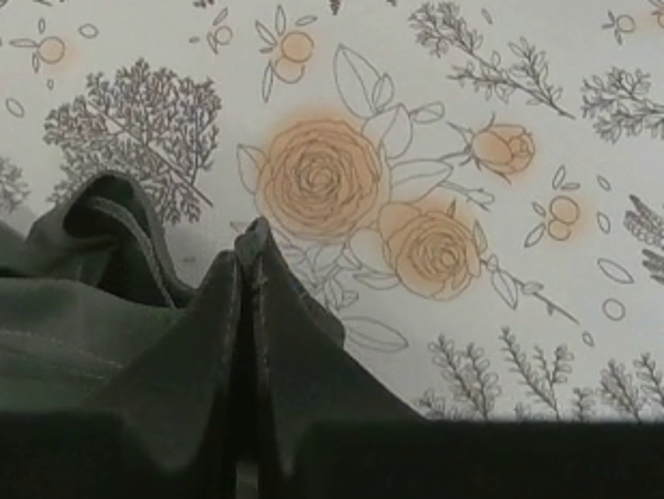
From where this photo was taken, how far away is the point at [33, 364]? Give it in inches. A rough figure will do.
10 inches from the camera.
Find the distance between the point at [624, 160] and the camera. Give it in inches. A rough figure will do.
I'd estimate 10 inches.
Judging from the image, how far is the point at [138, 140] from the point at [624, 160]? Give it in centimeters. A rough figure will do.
Just about 15 centimeters.
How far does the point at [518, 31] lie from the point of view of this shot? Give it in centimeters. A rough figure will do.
The camera is 27 centimeters from the point at [518, 31].
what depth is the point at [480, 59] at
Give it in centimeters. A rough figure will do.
That's 27 centimeters.
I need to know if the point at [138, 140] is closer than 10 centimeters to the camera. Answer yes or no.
no
